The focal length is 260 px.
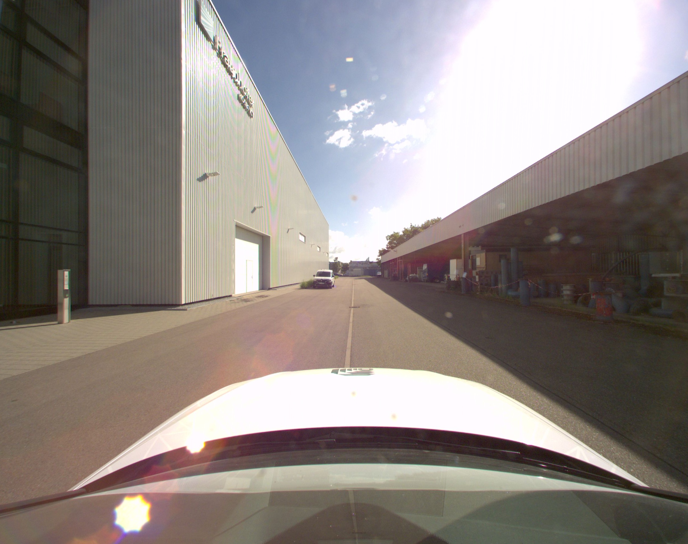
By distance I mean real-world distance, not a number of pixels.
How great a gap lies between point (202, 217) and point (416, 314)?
1026 cm

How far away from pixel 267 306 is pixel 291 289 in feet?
36.6

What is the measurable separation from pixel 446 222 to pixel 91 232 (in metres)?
20.8

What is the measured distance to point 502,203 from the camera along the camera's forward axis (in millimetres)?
12716

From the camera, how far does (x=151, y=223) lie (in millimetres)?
10408

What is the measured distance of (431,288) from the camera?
21.0m

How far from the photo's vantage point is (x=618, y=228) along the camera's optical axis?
19.8 meters

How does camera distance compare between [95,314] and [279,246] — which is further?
[279,246]

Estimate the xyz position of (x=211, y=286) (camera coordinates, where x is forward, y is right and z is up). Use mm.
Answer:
(12542, -6681, -772)

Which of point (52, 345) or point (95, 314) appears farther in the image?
point (95, 314)

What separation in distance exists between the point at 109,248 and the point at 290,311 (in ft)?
25.8

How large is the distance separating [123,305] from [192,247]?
3535 millimetres

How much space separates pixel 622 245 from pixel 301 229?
31373 millimetres

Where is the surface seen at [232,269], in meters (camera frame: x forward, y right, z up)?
(14.61, -6.62, 0.08)

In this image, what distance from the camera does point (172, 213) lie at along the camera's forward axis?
1037 centimetres

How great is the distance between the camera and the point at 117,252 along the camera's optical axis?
10.5 meters

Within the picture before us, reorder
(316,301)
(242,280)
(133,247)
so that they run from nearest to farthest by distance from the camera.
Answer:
(133,247) < (316,301) < (242,280)

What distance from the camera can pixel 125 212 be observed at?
10.4 meters

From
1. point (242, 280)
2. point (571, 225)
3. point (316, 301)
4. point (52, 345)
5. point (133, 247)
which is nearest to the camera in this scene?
point (52, 345)

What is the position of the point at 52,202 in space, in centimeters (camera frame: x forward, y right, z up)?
(1052, -1211, 277)

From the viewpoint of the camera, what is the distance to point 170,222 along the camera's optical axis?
10382mm

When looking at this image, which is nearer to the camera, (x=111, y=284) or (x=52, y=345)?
(x=52, y=345)

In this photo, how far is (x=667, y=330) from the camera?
566cm
